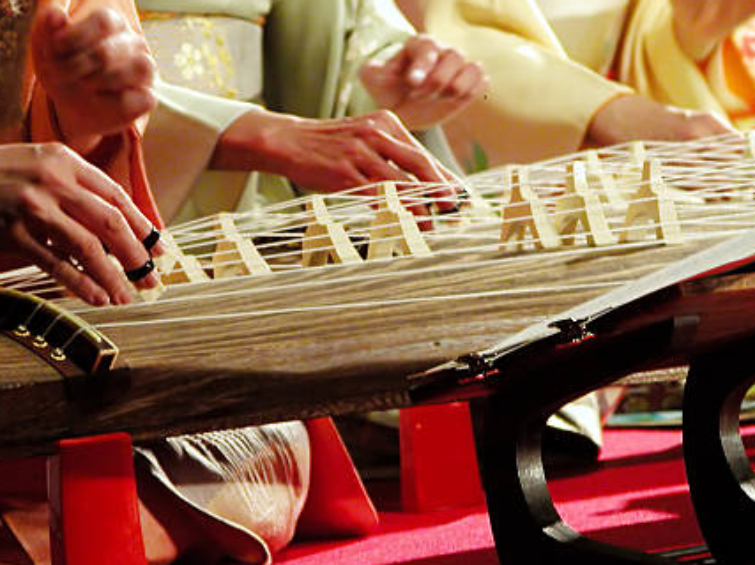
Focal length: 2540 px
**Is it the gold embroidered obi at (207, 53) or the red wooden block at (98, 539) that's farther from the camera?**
The gold embroidered obi.

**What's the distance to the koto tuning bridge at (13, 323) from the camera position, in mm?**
2125 mm.

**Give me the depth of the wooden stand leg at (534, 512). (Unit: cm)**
217.3 cm.

